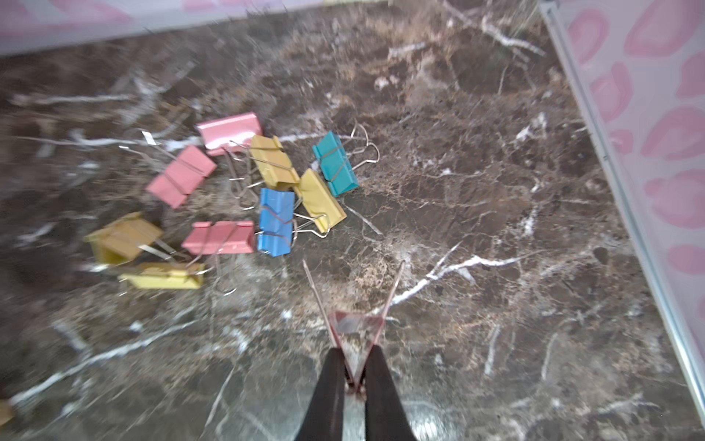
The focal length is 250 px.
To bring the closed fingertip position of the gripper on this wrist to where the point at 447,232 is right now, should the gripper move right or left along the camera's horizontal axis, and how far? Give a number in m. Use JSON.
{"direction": "right", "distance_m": 0.094}

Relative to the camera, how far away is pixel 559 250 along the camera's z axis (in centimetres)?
24.5

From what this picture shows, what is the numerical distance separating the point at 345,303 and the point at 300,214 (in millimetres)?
87

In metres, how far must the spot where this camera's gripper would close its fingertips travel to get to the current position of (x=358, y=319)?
0.130

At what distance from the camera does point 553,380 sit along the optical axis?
22.4 centimetres

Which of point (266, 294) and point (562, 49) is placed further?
point (562, 49)

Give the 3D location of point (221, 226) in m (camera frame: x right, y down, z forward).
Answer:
(-0.113, 0.005, 0.218)

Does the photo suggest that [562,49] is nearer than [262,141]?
No

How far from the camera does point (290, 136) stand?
0.245 meters

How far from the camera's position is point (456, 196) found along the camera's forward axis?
0.809 feet

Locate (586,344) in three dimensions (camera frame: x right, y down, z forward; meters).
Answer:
(0.223, 0.108, 0.232)

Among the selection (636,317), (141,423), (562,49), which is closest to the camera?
(141,423)

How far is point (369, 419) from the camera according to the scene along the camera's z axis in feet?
0.225

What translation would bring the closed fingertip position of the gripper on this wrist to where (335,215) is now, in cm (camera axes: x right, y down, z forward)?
(-1.3, -5.5, 12.5)

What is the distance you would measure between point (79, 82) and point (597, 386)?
0.559 meters

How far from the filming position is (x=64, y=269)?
212 mm

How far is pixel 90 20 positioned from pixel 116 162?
6.64 inches

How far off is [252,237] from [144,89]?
0.179 metres

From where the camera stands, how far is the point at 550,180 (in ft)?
0.844

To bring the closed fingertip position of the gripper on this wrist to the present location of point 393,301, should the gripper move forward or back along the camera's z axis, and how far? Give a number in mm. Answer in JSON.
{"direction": "forward", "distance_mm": 130}

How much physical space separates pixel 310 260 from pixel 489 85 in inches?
10.23

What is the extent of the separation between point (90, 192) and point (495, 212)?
38.2cm

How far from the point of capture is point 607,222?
0.835 feet

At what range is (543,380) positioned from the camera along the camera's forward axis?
0.224m

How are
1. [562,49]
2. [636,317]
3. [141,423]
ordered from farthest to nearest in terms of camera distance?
[562,49] > [636,317] > [141,423]

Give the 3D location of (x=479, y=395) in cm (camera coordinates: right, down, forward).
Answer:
(11.5, 14.3, 21.8)

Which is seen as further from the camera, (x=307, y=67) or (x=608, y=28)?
(x=608, y=28)
